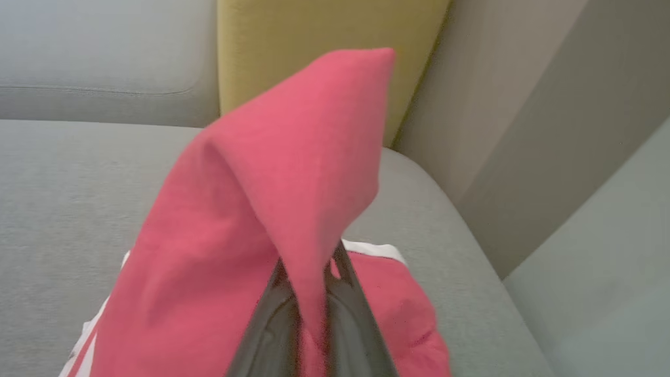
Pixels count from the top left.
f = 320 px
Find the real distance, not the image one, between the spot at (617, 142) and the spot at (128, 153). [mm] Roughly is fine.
Roughly 578 mm.

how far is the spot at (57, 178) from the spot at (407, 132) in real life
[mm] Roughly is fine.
Roughly 487 mm.

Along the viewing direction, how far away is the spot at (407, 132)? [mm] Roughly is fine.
Roughly 570 mm.

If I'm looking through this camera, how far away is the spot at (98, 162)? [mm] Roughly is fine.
Roughly 310 mm.

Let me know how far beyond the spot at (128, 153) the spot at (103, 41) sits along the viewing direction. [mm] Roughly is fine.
Roughly 220 mm.

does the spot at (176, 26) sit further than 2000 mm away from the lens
No.

